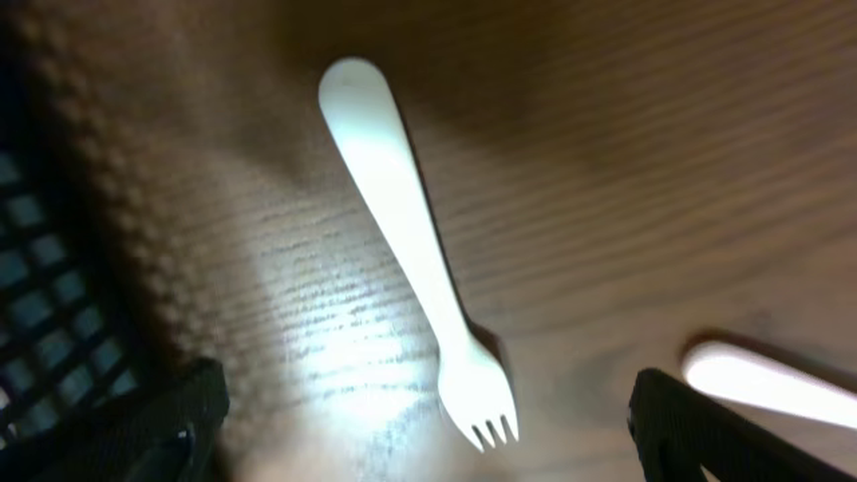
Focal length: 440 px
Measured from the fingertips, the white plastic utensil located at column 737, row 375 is 0.160 m away.
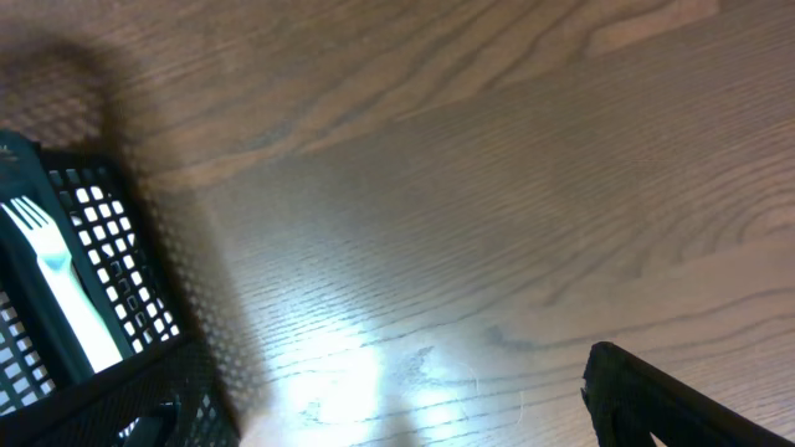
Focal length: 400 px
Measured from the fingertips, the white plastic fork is 0.315 m away.
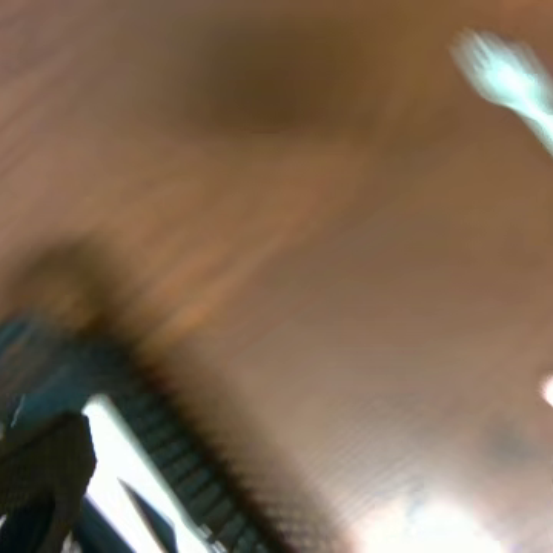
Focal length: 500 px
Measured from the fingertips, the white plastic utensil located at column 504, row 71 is 0.320 m away.
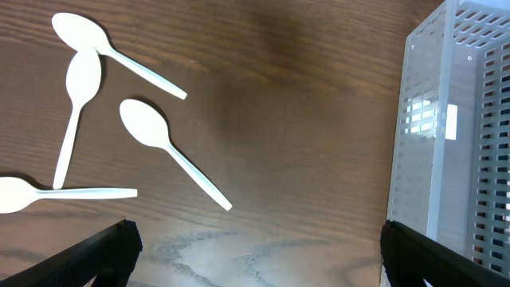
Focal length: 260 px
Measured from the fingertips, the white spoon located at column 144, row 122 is 0.245 m away.
